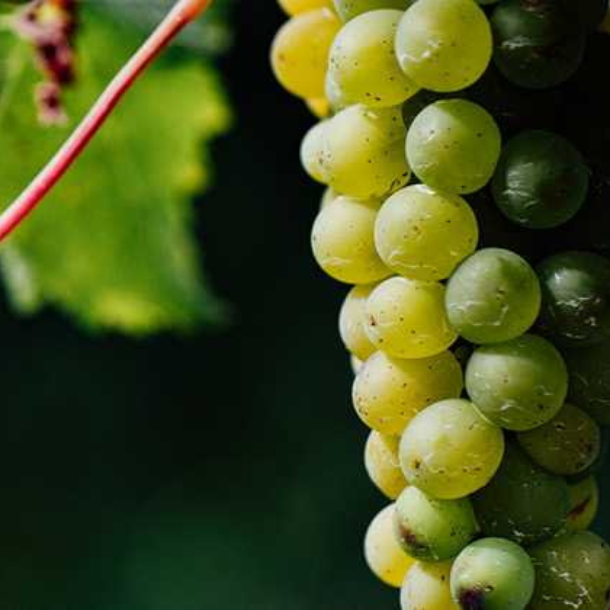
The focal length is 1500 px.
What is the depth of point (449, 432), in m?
0.197
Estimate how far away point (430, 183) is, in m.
0.200
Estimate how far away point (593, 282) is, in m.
0.197
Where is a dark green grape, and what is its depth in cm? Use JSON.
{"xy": [522, 500], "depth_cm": 19.8}
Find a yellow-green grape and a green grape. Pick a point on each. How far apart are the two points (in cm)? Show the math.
Yellow-green grape: at (403, 388), depth ≈ 20.6 cm
Green grape: at (424, 234), depth ≈ 19.8 cm
Difference in the image plane ≈ 2.1 cm
Depth difference = 20.6 - 19.8 = 0.8 cm
Distance = sqrt(difference in the image plane^2 + depth difference^2) = sqrt(2.1^2 + 0.8^2) = 2.2 cm
